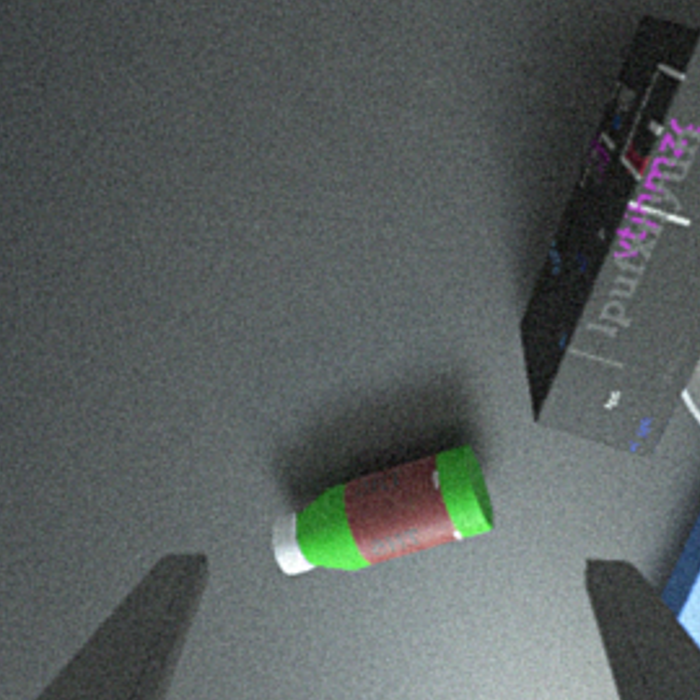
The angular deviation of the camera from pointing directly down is 24°.
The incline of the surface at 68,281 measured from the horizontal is 0°.
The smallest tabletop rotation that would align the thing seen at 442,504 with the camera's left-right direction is 23°.
